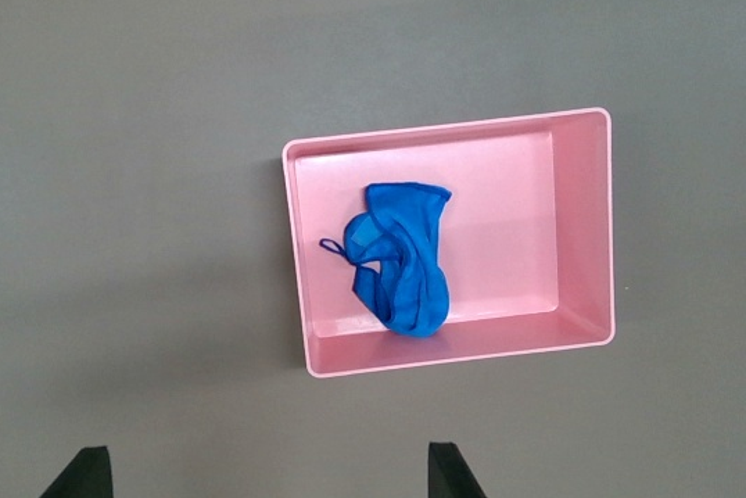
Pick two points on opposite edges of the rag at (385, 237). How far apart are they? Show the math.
Real size ~ 16.1 cm
Opposite edges: (384, 324), (386, 183)
Size in pixels = sqrt((386 - 384)**2 + (324 - 183)**2) = 141 px
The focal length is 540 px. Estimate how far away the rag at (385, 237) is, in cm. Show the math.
Depth = focal length * real size / size in pixels = 540 * 16.1 / 141 = 61.7 cm
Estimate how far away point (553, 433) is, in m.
0.676
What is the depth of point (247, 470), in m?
0.678
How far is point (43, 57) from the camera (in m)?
0.592
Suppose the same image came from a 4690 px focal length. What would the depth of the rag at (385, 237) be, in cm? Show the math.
Depth = focal length * real size / size in pixels = 4690 * 16.1 / 141 = 535.5 cm
